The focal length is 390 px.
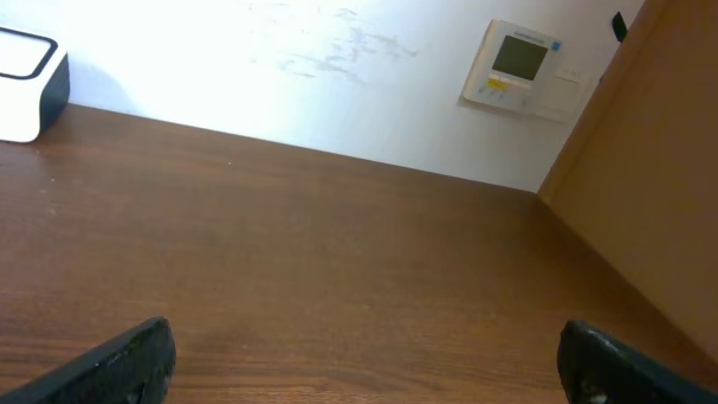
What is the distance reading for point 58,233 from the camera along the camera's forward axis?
1.073 feet

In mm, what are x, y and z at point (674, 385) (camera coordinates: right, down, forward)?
(52, 30, 62)

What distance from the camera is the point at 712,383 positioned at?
1.332 ft

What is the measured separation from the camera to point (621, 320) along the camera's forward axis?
1.506 feet

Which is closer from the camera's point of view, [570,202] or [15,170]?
[15,170]

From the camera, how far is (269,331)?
11.91 inches

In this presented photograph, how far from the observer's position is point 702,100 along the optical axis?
20.27 inches

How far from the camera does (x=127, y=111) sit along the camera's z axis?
558 mm

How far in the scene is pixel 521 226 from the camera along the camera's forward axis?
607mm

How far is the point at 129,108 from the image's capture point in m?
0.56

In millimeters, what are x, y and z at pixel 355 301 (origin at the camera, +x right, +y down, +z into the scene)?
(-3, 92, 358)

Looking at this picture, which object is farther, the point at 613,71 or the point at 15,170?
the point at 613,71

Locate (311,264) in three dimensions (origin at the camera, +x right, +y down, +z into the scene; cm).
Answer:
(-4.7, 6.3, 38.6)

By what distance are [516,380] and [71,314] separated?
351 millimetres

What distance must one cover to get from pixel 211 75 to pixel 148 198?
0.23 metres

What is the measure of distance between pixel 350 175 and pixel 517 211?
298 mm

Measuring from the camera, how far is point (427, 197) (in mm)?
602

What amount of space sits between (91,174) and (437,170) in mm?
519

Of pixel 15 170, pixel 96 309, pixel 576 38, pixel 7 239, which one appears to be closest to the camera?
pixel 96 309

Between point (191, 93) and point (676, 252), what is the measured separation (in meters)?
0.71

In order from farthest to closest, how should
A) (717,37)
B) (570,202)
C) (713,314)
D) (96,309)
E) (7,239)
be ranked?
(570,202) > (717,37) > (713,314) > (7,239) > (96,309)

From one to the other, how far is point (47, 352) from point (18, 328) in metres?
0.03

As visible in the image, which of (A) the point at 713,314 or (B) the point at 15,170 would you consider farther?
(A) the point at 713,314
